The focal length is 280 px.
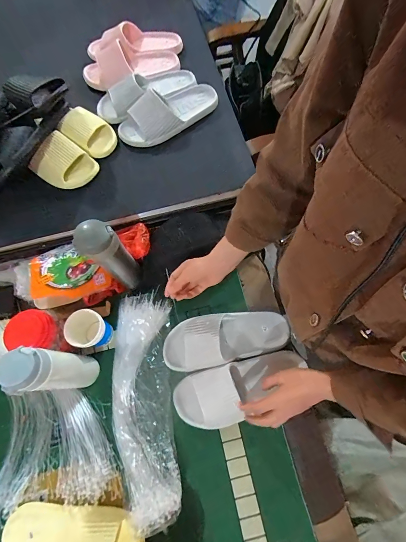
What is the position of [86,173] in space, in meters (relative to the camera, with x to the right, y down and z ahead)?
(-0.272, -0.229, 0.665)

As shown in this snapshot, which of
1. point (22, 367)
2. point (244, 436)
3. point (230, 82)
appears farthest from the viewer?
point (230, 82)

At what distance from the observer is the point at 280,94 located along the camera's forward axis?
0.938 metres

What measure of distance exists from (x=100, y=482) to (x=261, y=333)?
1.387 ft

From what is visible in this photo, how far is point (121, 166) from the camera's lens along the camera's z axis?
0.690 metres

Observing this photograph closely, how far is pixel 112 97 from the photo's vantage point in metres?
0.739

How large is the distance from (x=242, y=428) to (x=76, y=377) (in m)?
0.339

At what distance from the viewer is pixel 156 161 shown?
0.709 metres

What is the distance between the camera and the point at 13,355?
42.4 centimetres

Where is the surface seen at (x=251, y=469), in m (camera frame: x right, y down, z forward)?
(0.095, 0.383, 0.541)

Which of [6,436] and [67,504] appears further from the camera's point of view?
[6,436]

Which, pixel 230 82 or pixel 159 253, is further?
pixel 230 82

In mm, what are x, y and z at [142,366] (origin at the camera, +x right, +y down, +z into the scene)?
(-128, 205, 602)

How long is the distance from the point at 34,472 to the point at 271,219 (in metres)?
0.654

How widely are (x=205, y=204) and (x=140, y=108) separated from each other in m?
0.302

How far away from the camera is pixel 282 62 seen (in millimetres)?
895

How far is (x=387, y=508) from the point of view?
0.475 m

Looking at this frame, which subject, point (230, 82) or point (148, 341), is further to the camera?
point (230, 82)

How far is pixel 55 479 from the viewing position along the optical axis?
1.836 ft

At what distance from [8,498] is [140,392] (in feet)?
1.002

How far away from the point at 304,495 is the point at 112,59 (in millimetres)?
1128

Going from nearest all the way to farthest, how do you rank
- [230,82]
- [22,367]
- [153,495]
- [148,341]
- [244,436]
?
[22,367] → [153,495] → [244,436] → [148,341] → [230,82]

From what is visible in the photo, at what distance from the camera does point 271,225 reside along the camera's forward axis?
0.432 metres
